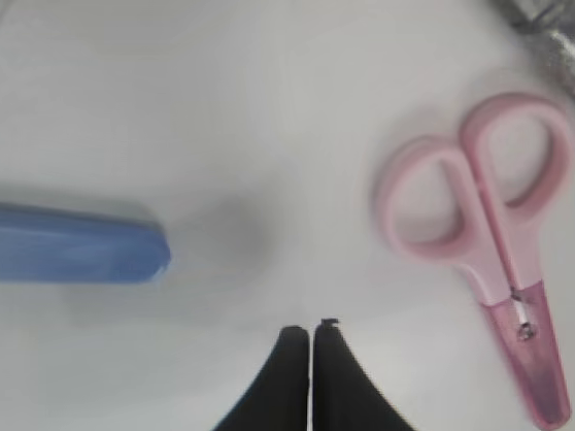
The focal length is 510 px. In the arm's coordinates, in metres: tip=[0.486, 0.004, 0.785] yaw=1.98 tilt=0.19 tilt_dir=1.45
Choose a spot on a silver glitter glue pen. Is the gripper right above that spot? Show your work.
Silver glitter glue pen: at (564, 33)
Spot straight below the gripper: (297, 308)
Error right in the picture ≈ 0.056 m
Error up in the picture ≈ 0.072 m
Picture right, in the arm's axes = (cos(yaw), sin(yaw)) = (cos(1.98), sin(1.98)) = (-0.398, 0.917)
Picture up, in the arm's axes = (-sin(yaw), cos(yaw)) = (-0.917, -0.398)
Move = error right × picture right + error up × picture up = 0.056 × (-0.398, 0.917) + 0.072 × (-0.917, -0.398) = (-0.088, 0.023) m
Target = tip + move = (0.486, 0.004) + (-0.088, 0.023) = (0.398, 0.027) m
Distance to move = √((-0.088)² + 0.023²) = 0.091 m
Lined up (within 0.02 m)? 0.091 ≥ 0.02, so no
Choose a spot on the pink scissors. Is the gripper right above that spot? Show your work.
Pink scissors: at (493, 247)
Spot straight below the gripper: (297, 308)
Error right in the picture ≈ 0.054 m
Error up in the picture ≈ 0.016 m
Picture right, in the arm's axes = (cos(yaw), sin(yaw)) = (cos(1.98), sin(1.98)) = (-0.398, 0.917)
Picture up, in the arm's axes = (-sin(yaw), cos(yaw)) = (-0.917, -0.398)
Move = error right × picture right + error up × picture up = 0.054 × (-0.398, 0.917) + 0.016 × (-0.917, -0.398) = (-0.036, 0.043) m
Target = tip + move = (0.486, 0.004) + (-0.036, 0.043) = (0.450, 0.047) m
Distance to move = √((-0.036)² + 0.043²) = 0.056 m
Lined up (within 0.02 m)? 0.056 ≥ 0.02, so no
